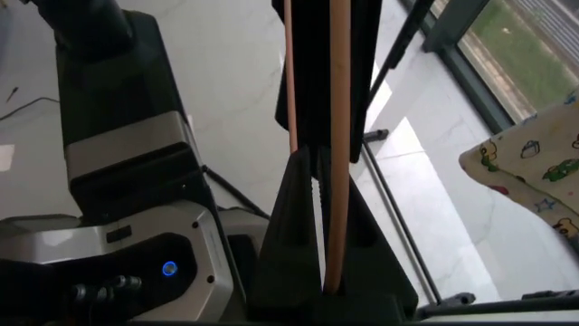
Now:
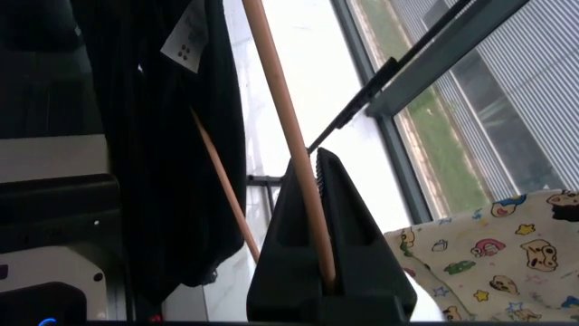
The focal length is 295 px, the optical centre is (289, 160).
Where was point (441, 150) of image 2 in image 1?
[531, 70]
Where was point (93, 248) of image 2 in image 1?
[187, 204]
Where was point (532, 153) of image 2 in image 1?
out of view
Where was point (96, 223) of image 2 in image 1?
[183, 186]
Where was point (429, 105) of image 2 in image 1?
[502, 21]
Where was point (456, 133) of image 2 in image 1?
[548, 45]
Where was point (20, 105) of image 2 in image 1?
[109, 103]
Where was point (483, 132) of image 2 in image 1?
out of view
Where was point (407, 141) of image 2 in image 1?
[484, 72]
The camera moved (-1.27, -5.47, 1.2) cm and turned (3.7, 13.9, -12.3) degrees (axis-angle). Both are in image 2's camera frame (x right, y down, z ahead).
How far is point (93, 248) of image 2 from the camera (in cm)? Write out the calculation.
Same point in image 1: (187, 204)
Lens distortion: small
With the camera's turn undone = (187, 204) rotated by (-3.7, -13.9, 12.3) degrees = (86, 196)
Parallax in y = 196 - 248 = -52 px
Pixels from centre = 196 - 160 = 36 px
Depth = (focal length · move down - pixels from centre · move ahead) / parallax = (295 · (-5.47) - 36 · 1.2) / (-52) = (-1613.65 - 43.2) / (-52) = -1656.85 / (-52) = 31.9 cm
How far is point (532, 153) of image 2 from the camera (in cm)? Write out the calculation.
Same point in image 1: out of view, so can't triangulate
Depth by eye ≈ 125.1 cm
